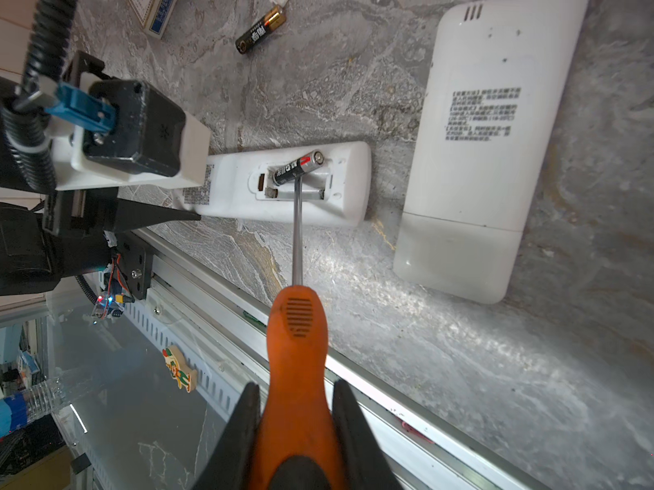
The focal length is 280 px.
viewer distance to pixel <427, 473>	0.186 m.
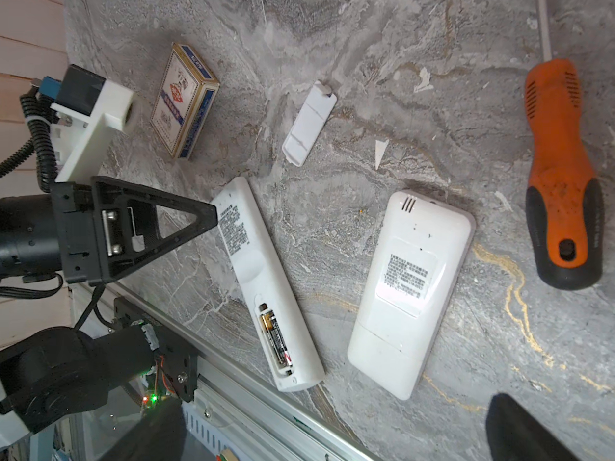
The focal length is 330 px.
viewer distance to pixel <462, 424>	0.211 m.
